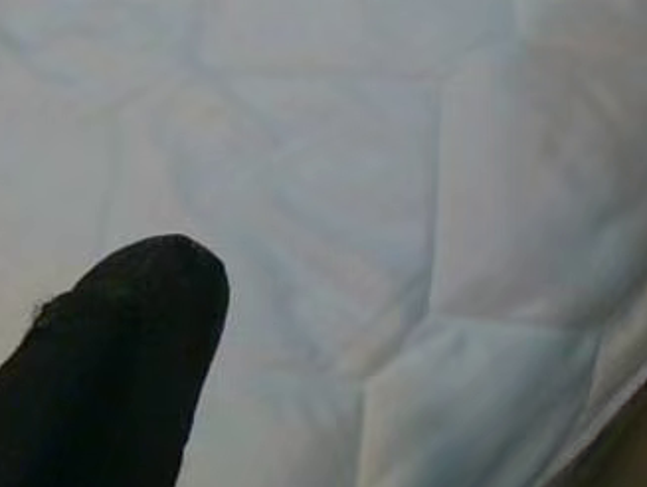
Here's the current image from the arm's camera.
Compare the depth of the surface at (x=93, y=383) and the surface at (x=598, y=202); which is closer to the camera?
surface at (x=93, y=383)
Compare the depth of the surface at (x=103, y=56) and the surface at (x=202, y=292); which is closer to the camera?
surface at (x=202, y=292)
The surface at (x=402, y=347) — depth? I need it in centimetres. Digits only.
28.3
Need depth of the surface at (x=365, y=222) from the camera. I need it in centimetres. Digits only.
28.7
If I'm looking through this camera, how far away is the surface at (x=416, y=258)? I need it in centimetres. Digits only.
28.6
